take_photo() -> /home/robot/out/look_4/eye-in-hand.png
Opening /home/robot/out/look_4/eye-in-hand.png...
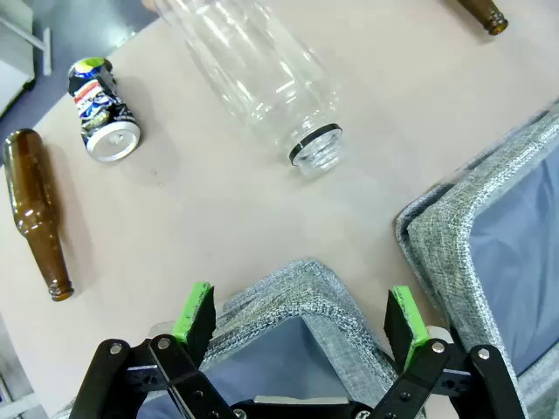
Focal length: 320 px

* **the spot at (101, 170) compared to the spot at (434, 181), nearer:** The spot at (434, 181)
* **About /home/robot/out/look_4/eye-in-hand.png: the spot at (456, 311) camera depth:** 0.16 metres
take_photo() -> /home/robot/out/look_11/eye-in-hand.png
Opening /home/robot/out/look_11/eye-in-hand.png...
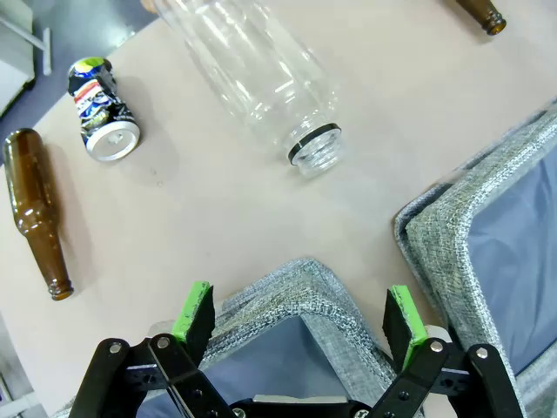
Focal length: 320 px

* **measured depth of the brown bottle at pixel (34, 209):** 0.25 metres
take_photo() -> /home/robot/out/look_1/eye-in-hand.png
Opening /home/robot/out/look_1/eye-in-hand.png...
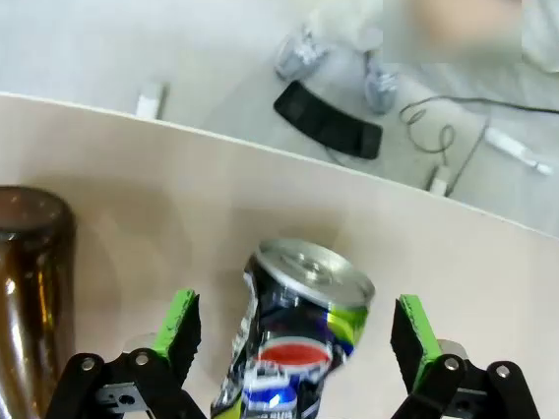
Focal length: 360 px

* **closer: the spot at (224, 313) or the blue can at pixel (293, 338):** The blue can at pixel (293, 338)
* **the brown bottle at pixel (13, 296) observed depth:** 0.09 metres
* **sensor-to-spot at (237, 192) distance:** 0.15 metres
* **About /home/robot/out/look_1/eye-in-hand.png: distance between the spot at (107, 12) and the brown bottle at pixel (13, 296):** 0.94 metres
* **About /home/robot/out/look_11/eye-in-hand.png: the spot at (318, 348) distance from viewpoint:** 0.23 metres
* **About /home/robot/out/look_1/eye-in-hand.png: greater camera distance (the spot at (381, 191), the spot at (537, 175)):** The spot at (537, 175)
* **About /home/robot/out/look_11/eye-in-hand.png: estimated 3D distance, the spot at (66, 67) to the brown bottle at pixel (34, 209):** 1.94 metres
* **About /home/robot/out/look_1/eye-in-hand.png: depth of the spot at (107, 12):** 0.76 metres
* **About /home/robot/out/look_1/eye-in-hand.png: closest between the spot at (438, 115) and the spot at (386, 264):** The spot at (386, 264)
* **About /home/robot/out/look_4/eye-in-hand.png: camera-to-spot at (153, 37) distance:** 0.29 metres
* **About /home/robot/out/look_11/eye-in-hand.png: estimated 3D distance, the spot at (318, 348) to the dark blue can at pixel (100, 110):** 0.28 metres
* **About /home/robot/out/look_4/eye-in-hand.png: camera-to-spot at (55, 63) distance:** 1.57 metres
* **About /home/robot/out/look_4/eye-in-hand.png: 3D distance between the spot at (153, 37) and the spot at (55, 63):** 2.04 metres
